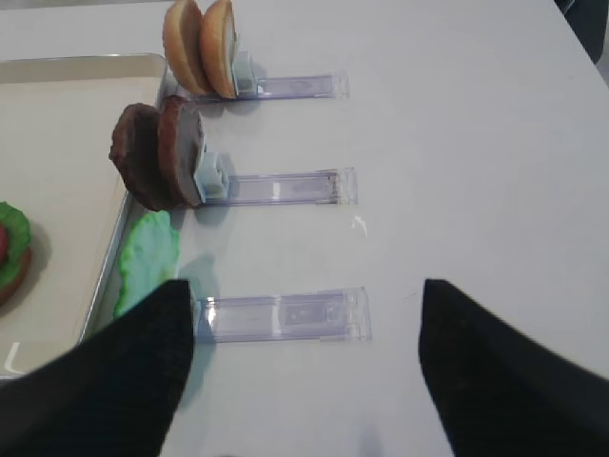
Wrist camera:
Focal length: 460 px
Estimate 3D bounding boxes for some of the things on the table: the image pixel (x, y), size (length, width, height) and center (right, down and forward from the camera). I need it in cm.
- clear plastic dispenser rail: [339, 186]; [13.9, 3.7, 4.2]; [-2.3, -4.8, 40.9] cm

